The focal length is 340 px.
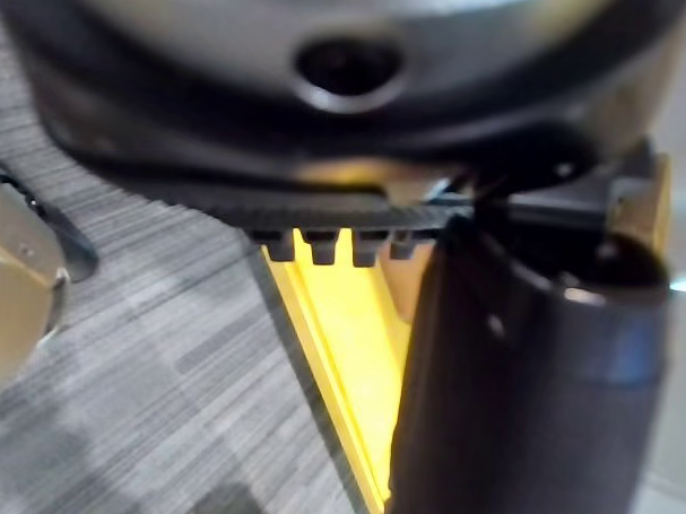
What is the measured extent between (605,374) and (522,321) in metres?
0.010

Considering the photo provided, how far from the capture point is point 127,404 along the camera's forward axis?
0.600 m

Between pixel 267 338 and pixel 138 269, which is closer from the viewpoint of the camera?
pixel 138 269

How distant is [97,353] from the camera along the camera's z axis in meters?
0.567

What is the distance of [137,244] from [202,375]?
28.3 centimetres

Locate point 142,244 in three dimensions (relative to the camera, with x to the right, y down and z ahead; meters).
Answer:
(-0.342, -0.019, 0.598)

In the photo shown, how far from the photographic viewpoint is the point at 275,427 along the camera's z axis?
810 millimetres

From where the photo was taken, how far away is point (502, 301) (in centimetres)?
4.6

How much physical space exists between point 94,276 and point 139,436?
0.996ft

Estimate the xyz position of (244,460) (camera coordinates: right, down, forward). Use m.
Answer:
(-0.226, 0.467, 0.760)

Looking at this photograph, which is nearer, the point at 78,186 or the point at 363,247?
the point at 363,247

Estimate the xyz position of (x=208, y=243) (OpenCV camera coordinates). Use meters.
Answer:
(-0.261, -0.024, 0.671)

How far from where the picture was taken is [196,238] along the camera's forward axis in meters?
0.655

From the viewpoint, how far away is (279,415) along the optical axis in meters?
0.815

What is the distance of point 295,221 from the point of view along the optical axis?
3.12 inches

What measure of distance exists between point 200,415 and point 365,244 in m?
0.713

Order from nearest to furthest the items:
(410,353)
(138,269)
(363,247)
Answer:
(410,353) → (363,247) → (138,269)

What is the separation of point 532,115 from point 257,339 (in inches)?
30.44

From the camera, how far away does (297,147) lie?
0.050 m

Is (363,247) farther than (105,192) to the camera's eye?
No

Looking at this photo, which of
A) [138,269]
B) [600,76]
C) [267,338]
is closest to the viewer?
[600,76]

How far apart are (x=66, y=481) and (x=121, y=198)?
0.473 m

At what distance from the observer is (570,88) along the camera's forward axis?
0.043m
